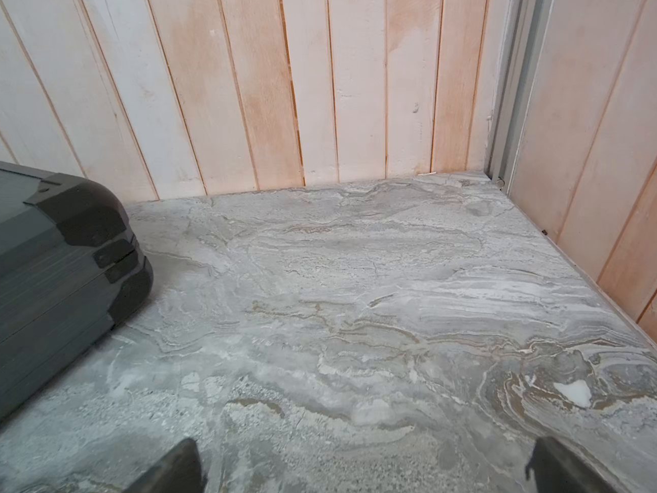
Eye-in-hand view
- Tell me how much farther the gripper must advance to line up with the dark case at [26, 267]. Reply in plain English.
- I'd say 0.114 m.
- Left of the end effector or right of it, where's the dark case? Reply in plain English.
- Should be left.
